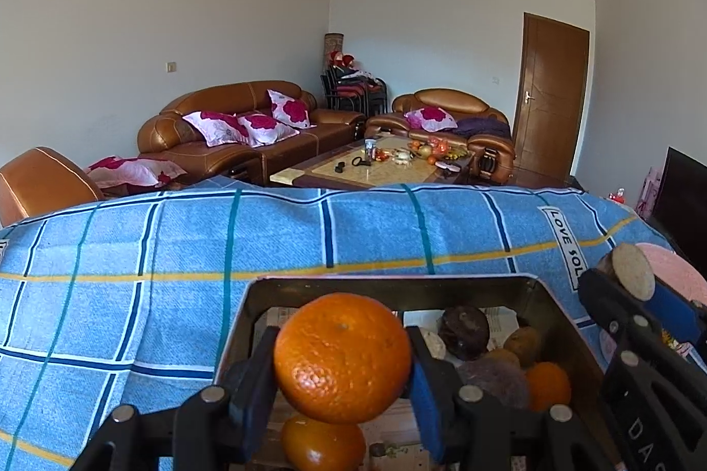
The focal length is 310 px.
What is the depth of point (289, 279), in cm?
19.1
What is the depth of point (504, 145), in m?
2.640
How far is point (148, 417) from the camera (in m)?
0.067
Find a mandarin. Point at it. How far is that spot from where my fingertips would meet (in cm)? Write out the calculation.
Where the fingertips would meet: at (340, 336), depth ≈ 13.1 cm
Mandarin: at (343, 358), depth ≈ 8.5 cm
Forward = object depth - fingertip depth = 8.5 - 13.1 = -4.6 cm
Right of the fingertips ≈ 0.1 cm
Down from the fingertips ≈ -0.5 cm
Total distance = sqrt(forward^2 + right^2 + down^2) = sqrt((-4.6)^2 + 0.1^2 + (-0.5)^2) = 4.6 cm
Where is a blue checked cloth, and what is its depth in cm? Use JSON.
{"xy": [109, 303], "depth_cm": 20.4}
